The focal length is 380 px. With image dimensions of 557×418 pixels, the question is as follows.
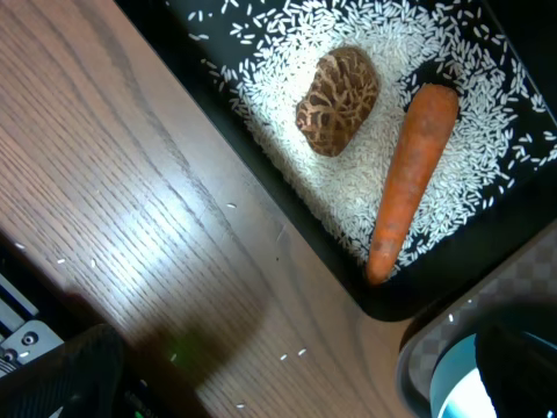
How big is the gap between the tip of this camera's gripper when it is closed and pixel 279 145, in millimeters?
168

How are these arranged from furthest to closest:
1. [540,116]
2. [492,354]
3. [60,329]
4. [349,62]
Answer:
[60,329] → [540,116] → [349,62] → [492,354]

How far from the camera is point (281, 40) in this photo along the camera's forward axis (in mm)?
233

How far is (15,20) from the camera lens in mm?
241

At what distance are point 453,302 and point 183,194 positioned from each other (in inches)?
8.12

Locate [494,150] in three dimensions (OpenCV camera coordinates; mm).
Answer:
(144, -39, 242)

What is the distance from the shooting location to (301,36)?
0.232m

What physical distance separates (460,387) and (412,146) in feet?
0.508

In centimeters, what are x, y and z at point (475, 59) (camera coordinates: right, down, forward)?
(12.4, -9.4, 23.0)

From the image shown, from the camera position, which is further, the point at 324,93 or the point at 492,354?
the point at 324,93

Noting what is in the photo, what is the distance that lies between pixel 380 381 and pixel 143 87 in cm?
27.2

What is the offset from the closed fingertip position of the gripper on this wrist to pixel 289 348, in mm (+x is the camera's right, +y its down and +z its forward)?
(4, 71, 187)

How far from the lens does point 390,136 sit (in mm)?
241

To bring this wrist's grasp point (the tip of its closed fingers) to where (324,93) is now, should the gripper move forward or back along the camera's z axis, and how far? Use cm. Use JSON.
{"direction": "forward", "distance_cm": 12.2}

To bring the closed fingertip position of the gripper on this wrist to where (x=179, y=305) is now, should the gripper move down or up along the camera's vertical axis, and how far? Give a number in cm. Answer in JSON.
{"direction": "down", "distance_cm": 3.6}

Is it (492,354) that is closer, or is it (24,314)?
(492,354)

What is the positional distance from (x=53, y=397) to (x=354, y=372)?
253 millimetres

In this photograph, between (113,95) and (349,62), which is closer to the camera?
(349,62)

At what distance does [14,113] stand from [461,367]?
13.34 inches

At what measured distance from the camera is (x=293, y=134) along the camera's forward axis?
0.244 metres

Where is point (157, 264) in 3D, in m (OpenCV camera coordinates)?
(-0.085, 0.039, 0.272)

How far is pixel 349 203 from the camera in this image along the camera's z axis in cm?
25.2

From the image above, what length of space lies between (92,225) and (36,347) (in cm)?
8.5

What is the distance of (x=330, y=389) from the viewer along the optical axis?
290 mm

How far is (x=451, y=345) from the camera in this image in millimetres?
274

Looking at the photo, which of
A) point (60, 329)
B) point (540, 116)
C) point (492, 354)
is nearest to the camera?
point (492, 354)

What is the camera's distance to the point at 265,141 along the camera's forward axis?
246mm
